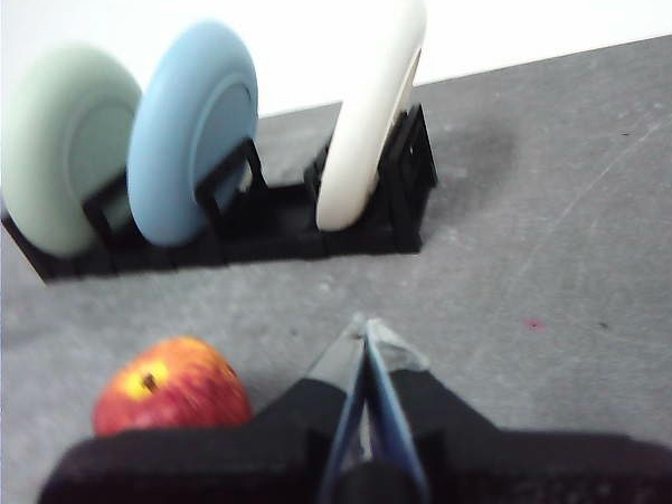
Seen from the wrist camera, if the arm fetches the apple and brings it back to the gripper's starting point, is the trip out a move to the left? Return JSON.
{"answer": "yes"}
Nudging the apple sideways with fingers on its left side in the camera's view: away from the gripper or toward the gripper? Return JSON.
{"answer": "toward the gripper"}
